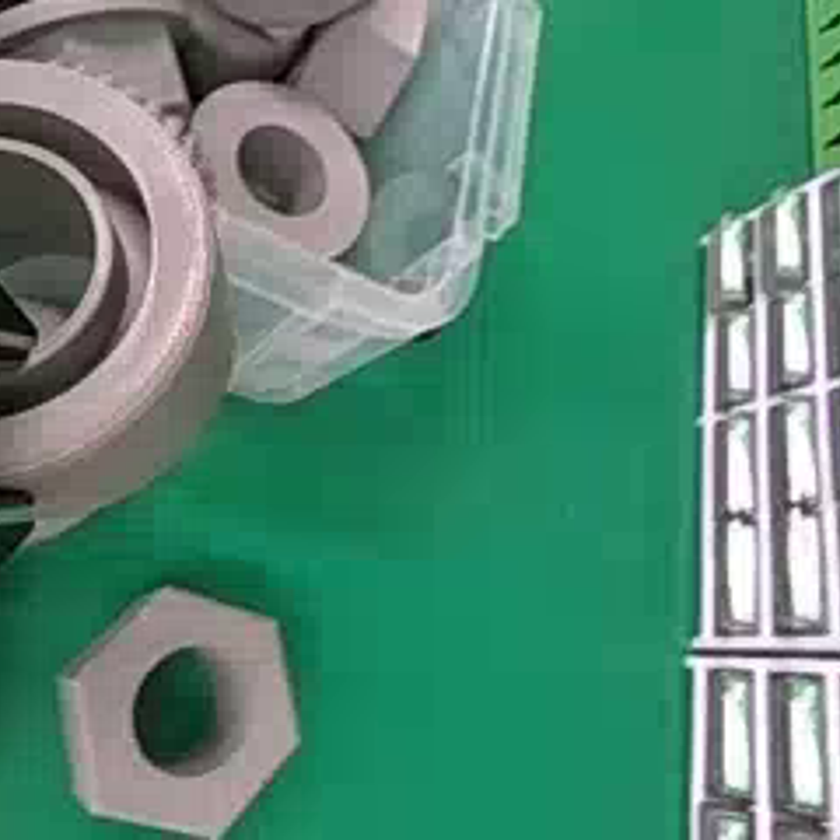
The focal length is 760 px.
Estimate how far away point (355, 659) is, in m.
0.388
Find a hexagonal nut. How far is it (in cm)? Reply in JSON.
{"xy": [190, 796], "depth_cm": 28.9}
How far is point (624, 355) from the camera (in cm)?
54.0
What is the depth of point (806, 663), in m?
0.427
